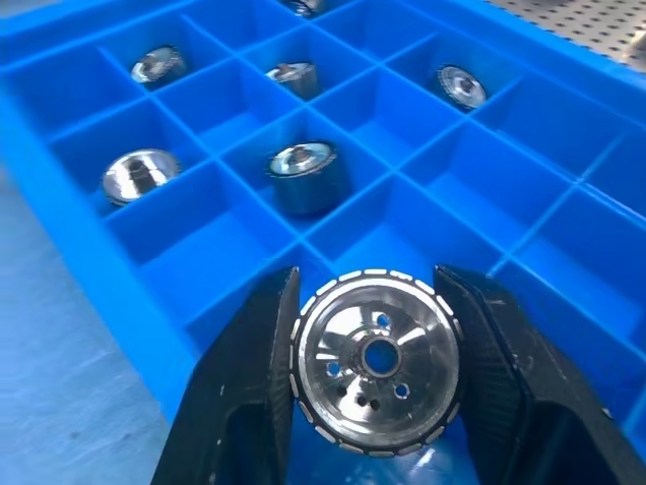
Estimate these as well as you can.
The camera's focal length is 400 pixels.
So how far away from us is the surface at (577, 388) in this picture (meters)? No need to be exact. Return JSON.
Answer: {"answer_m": 0.06}
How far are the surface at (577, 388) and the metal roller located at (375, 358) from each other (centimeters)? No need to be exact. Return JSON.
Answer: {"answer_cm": 4}
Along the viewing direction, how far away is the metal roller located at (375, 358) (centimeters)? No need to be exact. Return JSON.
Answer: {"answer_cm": 9}
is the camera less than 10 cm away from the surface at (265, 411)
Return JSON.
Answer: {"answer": true}
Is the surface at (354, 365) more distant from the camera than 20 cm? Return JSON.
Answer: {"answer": false}
